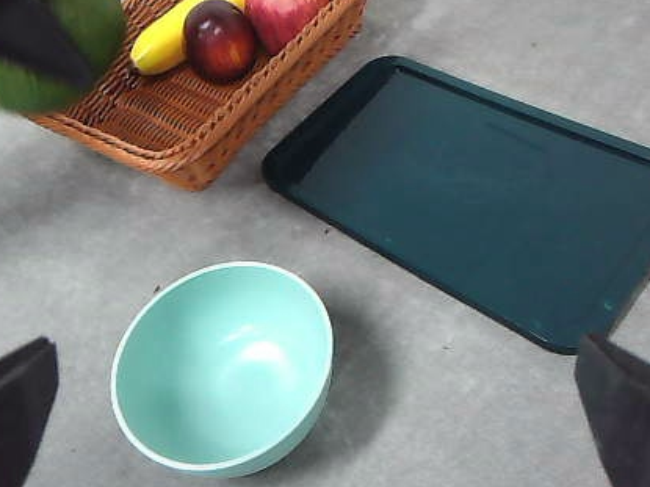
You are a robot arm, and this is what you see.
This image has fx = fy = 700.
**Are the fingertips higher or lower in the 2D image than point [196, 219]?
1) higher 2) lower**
2) lower

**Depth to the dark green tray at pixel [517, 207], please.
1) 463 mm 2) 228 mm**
1) 463 mm

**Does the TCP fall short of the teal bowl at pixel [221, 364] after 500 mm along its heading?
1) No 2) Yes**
1) No

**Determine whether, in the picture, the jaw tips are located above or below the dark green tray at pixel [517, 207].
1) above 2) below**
2) below

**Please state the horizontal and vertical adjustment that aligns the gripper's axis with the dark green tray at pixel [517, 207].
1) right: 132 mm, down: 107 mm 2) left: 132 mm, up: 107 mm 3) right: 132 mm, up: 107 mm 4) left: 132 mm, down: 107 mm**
1) right: 132 mm, down: 107 mm

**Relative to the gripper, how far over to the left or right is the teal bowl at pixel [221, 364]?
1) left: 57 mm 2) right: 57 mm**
1) left: 57 mm

